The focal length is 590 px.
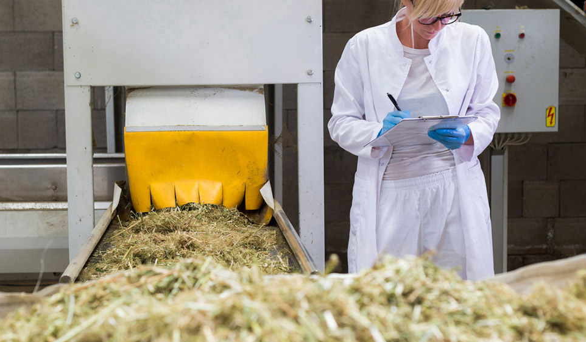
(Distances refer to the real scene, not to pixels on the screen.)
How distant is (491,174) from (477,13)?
0.74 meters

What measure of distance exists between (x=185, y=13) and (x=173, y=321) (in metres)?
1.52

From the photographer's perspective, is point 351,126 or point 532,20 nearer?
point 351,126

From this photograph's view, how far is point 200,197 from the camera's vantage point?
1.98 metres

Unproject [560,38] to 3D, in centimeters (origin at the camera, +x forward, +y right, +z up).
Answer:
(328, 145, 72)

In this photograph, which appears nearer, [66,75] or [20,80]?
[66,75]

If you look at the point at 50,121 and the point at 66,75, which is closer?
the point at 66,75

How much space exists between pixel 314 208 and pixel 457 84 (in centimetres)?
65

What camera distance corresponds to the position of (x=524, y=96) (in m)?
2.81

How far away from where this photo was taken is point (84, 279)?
4.41ft

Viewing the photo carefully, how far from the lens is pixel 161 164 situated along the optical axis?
196cm

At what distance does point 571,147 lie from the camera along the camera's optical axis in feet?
13.6

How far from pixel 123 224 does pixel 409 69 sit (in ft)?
3.36

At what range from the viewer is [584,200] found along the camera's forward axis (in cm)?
420

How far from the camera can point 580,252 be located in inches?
165

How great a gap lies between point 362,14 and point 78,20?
8.03ft

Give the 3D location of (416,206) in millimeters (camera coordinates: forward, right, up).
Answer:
(1785, 369, -108)

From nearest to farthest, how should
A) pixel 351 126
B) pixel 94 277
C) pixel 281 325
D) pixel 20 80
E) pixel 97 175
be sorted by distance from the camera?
pixel 281 325 → pixel 94 277 → pixel 351 126 → pixel 97 175 → pixel 20 80

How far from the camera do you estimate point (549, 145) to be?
13.5ft

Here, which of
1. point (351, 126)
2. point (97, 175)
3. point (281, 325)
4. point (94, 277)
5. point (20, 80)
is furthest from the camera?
point (20, 80)

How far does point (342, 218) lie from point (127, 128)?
7.91 ft

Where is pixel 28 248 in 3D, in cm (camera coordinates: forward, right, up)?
(232, -106, -31)

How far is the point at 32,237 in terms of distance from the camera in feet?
7.58
